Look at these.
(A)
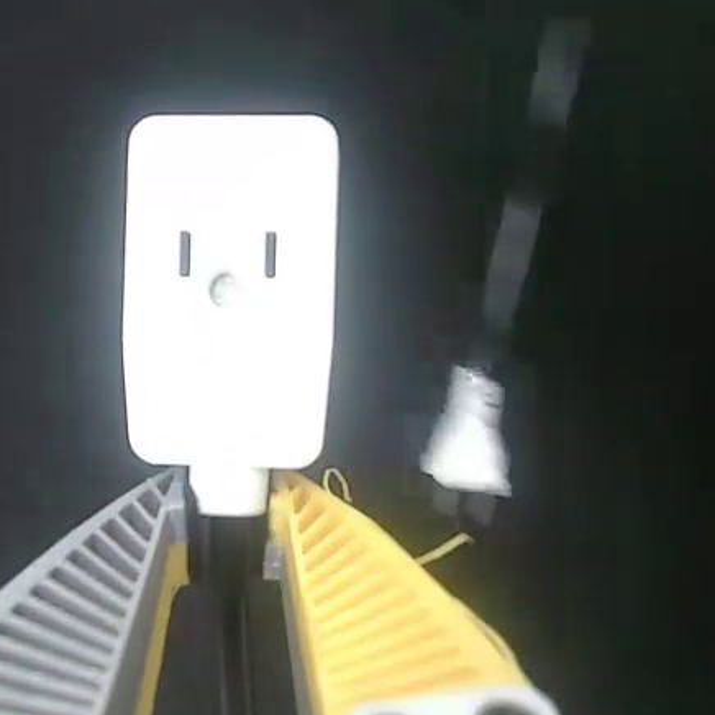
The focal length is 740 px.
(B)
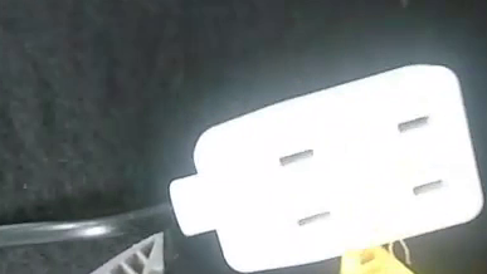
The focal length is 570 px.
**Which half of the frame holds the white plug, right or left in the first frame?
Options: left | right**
left

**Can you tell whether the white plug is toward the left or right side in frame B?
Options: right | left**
right

